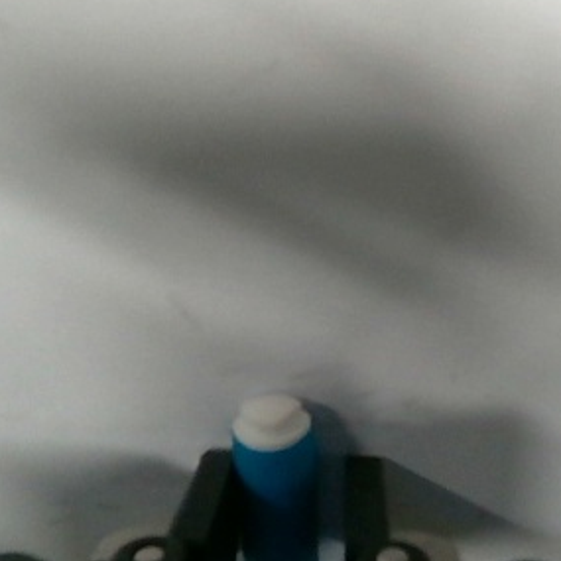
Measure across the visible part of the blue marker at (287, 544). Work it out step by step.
Actual span ≈ 1.4 cm
Edges: (243, 546), (316, 544)
Apparent span = √((316 - 243)² + (546 - 544)²) = 73 px
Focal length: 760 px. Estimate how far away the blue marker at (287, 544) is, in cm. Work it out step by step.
Distance from the camera = focal length × actual span / apparent span = 760 × 1.4 / 73 = 14.6 cm
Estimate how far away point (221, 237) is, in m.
0.147
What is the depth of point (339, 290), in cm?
14.9
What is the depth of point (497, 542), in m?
0.162
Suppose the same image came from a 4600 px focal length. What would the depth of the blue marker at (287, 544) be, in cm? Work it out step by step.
Distance from the camera = focal length × actual span / apparent span = 4600 × 1.4 / 73 = 88.2 cm
